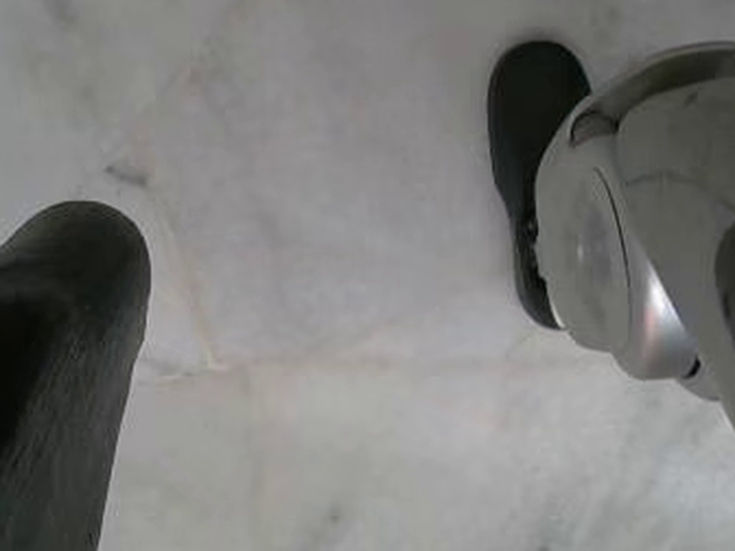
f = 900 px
The surface at (132, 315) has a depth from the camera of 10 cm.
Measured from the camera, the surface at (701, 420) is 61 cm away.
The depth of the surface at (362, 226) is 60 cm.
The distance from the camera to the surface at (178, 525) is 67 cm.
